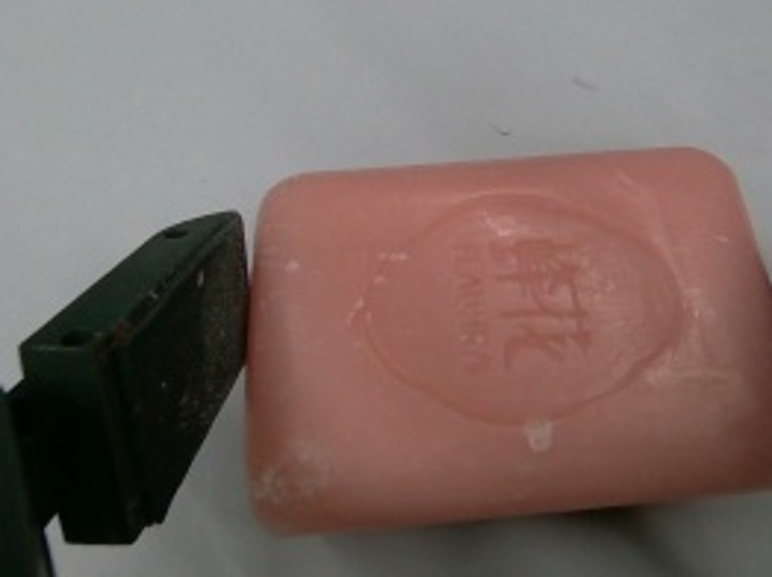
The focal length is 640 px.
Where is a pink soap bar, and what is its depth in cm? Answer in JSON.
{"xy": [520, 351], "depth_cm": 7.7}
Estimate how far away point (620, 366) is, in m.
0.077
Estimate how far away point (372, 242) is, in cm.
8.3
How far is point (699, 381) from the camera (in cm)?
7.7
